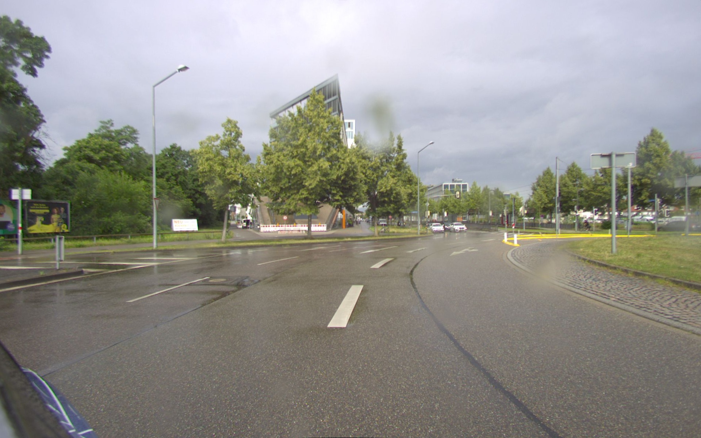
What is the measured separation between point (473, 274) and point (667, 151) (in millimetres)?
64618

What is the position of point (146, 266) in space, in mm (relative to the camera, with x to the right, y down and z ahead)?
(-7259, 1738, 13355)

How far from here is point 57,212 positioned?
103 feet

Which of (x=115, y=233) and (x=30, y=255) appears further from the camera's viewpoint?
(x=115, y=233)

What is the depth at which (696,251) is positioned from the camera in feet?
36.0

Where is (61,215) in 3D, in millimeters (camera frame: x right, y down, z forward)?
(-24652, -165, 31640)

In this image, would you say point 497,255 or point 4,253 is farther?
point 4,253

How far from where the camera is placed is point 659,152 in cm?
5251

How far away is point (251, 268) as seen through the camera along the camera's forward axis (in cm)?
1186

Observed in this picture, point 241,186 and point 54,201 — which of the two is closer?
point 241,186

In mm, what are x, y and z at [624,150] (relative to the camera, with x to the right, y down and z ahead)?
(8814, -2047, 11502)

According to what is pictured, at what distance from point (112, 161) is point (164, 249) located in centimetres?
3144

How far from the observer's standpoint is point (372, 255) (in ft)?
53.2

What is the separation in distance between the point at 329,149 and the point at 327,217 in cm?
3121

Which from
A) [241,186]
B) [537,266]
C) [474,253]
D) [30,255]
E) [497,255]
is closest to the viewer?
[537,266]

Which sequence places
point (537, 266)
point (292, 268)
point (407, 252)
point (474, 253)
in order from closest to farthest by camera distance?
point (537, 266) < point (292, 268) < point (474, 253) < point (407, 252)

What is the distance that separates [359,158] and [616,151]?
2708 centimetres

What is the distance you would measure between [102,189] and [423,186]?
4828 cm

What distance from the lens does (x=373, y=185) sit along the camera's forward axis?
37.8 metres

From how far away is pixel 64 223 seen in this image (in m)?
31.9

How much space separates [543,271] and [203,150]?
23906 millimetres

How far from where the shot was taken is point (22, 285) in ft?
30.2

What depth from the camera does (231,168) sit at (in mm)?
25254
